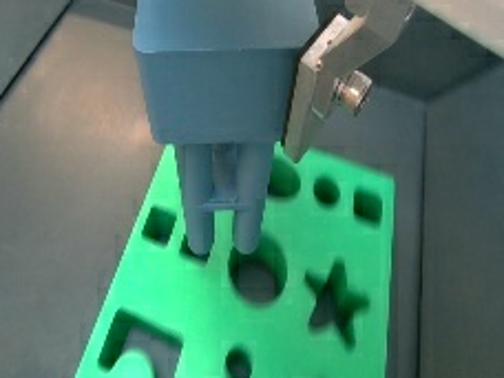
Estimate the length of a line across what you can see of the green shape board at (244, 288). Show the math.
Real size ≈ 24.0 cm
Edge pixels: (112, 285), (388, 293)
Size in the image = √((388 - 112)² + (293 - 285)²) = 276 px
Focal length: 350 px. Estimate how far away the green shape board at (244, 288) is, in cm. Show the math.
Distance from the camera = focal length · real size / size in the image = 350 · 24.0 / 276 = 30.4 cm
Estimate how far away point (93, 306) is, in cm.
34.5
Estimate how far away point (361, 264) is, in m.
0.307
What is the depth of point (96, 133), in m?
0.441
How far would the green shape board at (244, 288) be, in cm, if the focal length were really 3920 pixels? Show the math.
Distance from the camera = focal length · real size / size in the image = 3920 · 24.0 / 276 = 340.9 cm
